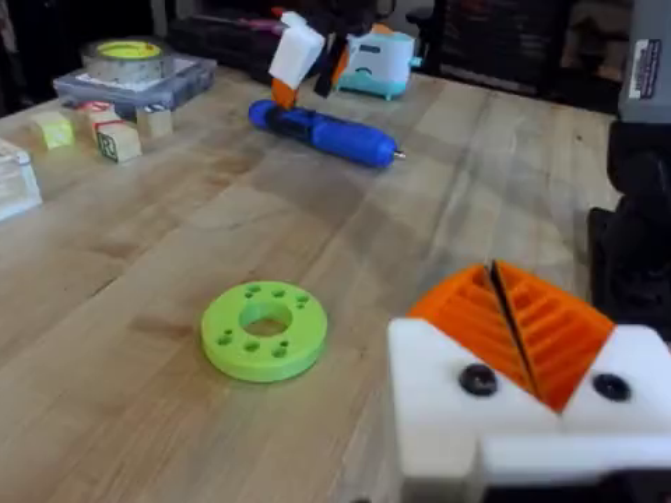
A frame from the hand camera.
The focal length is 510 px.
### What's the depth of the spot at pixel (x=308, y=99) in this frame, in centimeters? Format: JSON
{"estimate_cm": 79.3}

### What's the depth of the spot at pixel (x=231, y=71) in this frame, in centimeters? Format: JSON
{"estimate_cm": 85.9}

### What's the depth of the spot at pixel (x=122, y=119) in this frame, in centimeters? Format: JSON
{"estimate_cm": 66.3}

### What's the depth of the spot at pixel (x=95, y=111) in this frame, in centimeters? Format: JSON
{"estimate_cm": 60.9}

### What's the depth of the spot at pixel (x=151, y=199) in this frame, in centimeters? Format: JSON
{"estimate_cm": 52.3}

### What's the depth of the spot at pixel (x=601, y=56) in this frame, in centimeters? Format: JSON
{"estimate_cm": 181.5}

